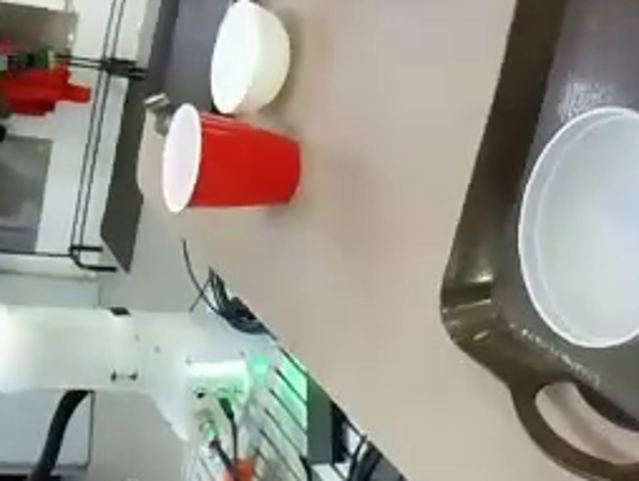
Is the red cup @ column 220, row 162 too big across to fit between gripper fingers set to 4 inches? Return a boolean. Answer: false
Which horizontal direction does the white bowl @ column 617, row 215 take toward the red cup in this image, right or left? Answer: left
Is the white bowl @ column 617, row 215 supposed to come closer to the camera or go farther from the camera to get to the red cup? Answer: farther
